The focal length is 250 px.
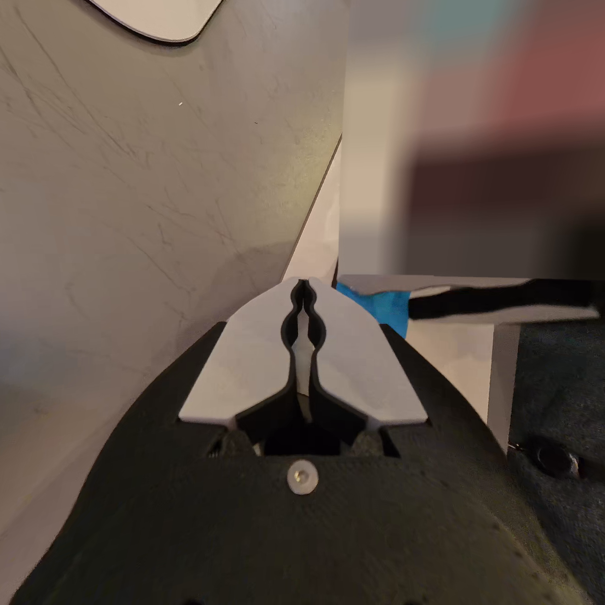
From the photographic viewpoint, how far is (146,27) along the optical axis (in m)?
0.121

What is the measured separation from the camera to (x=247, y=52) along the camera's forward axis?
153 millimetres

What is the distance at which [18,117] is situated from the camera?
0.096 m

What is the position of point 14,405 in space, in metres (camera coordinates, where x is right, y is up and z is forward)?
(-0.096, -0.035, 0.085)

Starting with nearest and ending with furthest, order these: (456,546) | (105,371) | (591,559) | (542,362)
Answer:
(456,546) → (105,371) → (591,559) → (542,362)

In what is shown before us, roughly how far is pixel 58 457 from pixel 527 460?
34.3 cm

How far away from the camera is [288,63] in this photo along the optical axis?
0.169 m

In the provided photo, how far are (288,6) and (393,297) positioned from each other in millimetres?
214

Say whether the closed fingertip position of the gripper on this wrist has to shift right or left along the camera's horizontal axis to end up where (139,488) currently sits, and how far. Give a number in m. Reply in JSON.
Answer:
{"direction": "left", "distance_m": 0.033}

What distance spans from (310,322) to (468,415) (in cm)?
5.7

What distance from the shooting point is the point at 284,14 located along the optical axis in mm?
173

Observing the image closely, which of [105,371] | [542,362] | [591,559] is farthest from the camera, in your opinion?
[542,362]

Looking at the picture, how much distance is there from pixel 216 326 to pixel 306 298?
0.145ft

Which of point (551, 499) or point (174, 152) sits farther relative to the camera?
point (551, 499)

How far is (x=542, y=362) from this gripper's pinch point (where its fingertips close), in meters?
0.284

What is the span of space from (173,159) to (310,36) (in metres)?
0.154

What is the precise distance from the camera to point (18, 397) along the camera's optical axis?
0.281 feet

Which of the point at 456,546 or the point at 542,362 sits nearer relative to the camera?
the point at 456,546

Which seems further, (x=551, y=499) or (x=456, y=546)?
(x=551, y=499)

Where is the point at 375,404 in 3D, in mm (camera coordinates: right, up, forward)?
(19, -27, 67)

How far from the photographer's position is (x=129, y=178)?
0.112 metres

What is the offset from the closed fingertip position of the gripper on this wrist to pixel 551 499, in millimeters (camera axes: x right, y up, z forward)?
(212, -179, 74)

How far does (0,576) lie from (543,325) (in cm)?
41.8

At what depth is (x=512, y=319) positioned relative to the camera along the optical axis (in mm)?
126

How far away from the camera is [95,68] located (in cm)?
11.1

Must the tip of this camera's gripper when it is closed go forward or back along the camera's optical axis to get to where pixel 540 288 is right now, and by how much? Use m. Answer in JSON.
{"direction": "back", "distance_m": 0.039}

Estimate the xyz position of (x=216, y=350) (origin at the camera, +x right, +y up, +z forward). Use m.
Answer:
(-0.028, -0.016, 0.083)
